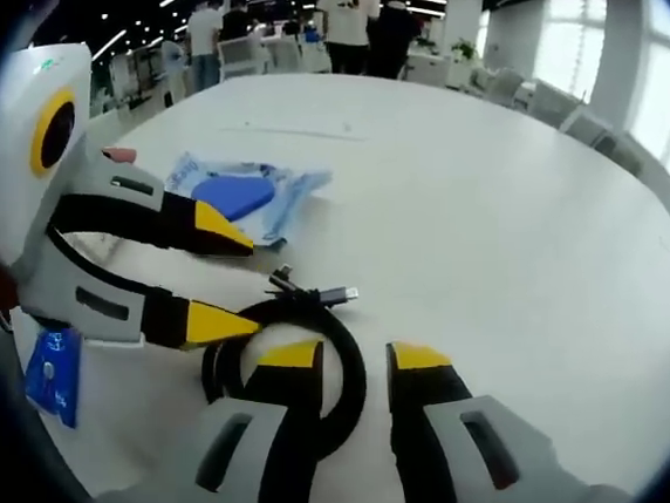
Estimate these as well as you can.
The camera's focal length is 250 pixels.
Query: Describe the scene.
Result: Two grippers with yellow-tipped jaws are over a white table, close to a coiled black cable. Blue packets lie on the left side of the table. People and chairs are visible in the bright room behind.
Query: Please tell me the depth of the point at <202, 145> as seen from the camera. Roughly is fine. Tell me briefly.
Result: 36 centimetres or so.
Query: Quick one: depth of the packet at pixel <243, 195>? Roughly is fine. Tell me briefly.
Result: About 23 centimetres from the camera.
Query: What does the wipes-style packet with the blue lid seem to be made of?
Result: Thin plastic film with a hard plastic lid
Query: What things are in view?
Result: Gripper jaws, a cable, packets, a table, chairs, people
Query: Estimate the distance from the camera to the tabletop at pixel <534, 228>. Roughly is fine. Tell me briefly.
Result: Roughly 22 centimetres.
